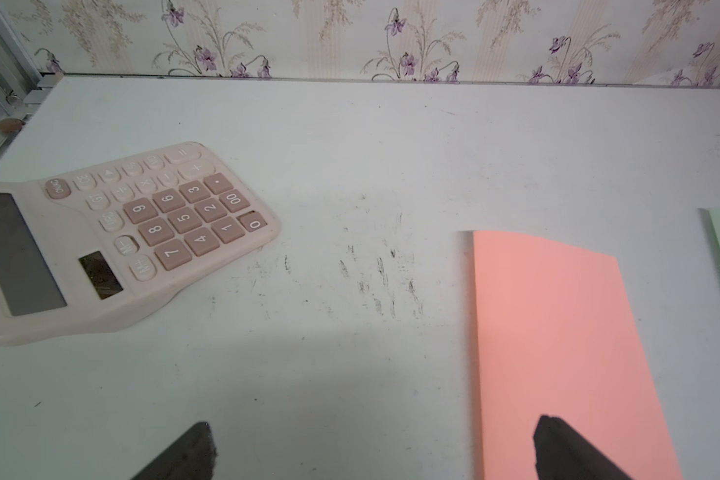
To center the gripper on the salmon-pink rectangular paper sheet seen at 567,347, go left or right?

right

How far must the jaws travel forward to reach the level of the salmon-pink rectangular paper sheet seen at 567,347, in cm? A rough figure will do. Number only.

9

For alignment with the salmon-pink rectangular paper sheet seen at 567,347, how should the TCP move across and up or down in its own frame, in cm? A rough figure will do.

right 12; down 6

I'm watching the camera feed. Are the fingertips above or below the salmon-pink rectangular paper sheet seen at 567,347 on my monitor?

below

